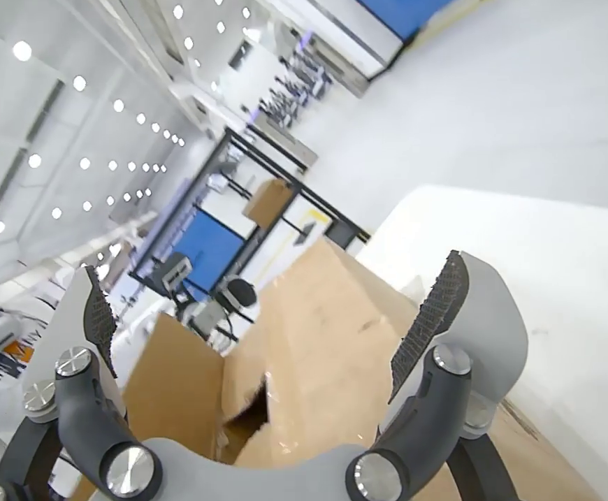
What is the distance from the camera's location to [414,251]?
1.806 feet

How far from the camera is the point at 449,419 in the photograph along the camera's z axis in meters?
0.065

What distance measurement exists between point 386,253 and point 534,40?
1983 mm

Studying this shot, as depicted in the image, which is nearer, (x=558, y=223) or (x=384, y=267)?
(x=558, y=223)

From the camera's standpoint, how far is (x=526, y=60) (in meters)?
1.799

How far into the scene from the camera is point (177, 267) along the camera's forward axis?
524mm

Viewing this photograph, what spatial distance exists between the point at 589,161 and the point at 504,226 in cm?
104.2

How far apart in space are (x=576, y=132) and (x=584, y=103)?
15.5 cm

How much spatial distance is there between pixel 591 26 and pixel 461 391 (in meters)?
2.142

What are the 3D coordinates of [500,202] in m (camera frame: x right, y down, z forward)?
(0.246, -0.059, 0.448)

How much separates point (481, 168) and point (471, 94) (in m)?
0.771

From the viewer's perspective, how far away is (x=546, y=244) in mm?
363

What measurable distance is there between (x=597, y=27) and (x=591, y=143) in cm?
72.3

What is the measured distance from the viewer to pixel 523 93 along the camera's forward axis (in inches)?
65.20

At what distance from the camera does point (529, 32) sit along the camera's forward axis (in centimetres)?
192.1

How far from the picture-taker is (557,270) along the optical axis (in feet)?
1.106

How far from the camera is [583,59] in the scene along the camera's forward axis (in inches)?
56.11

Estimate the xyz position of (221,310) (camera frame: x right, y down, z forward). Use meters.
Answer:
(-0.142, 0.100, 0.536)

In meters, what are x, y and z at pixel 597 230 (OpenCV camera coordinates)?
(0.269, -0.017, 0.322)
